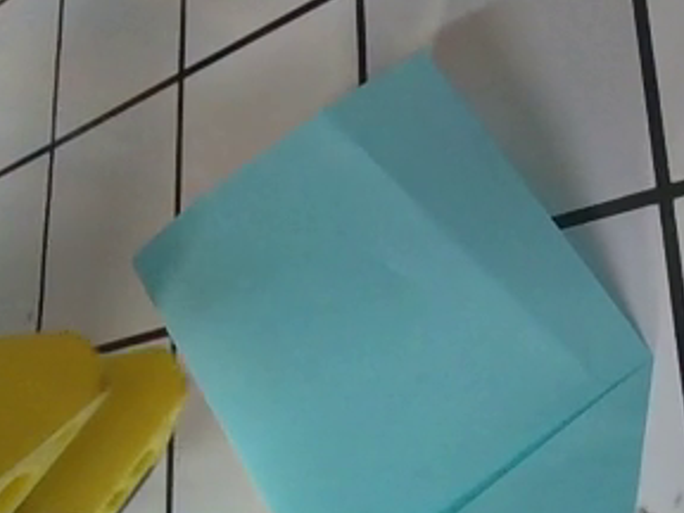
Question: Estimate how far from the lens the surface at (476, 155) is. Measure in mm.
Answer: 242 mm

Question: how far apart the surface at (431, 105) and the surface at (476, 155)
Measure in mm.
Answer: 19 mm

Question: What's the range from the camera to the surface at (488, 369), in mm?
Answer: 229 mm

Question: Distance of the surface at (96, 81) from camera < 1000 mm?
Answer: Yes

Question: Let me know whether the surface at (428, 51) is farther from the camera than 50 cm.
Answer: No

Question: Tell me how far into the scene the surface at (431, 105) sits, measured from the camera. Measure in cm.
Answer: 24.8 cm

